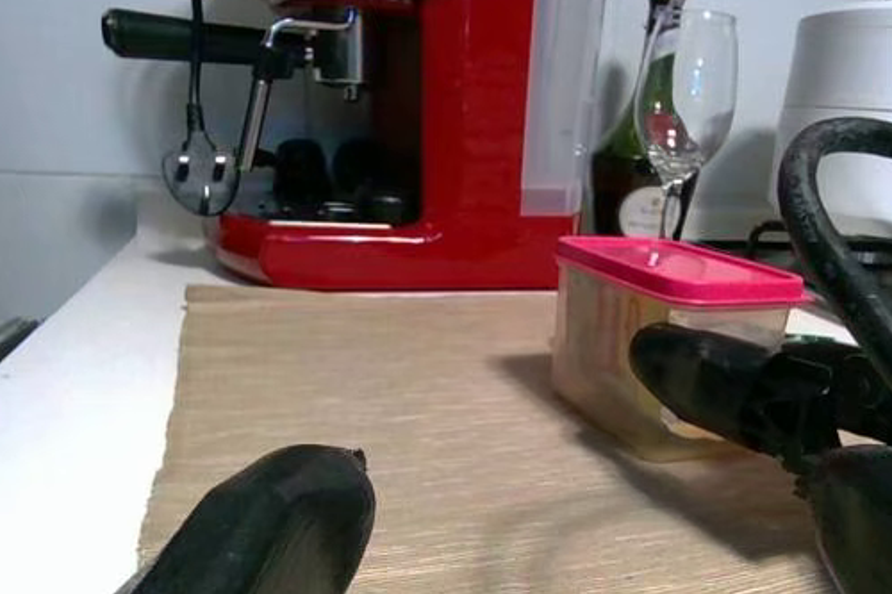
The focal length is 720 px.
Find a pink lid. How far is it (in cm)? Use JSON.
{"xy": [675, 272], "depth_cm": 25.1}
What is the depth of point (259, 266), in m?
0.447
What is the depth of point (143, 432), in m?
0.253
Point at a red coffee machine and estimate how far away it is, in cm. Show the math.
Pixel: (464, 70)
Edges: (241, 132), (587, 132)
Size in pixels = 587 − 241 = 346 px
Physical size ≈ 22.7 cm
Distance from the camera = focal length × physical size / size in pixels = 720 × 22.7 / 346 = 47.2 cm
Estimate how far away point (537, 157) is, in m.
0.482
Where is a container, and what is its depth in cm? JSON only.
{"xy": [623, 284], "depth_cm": 25.0}
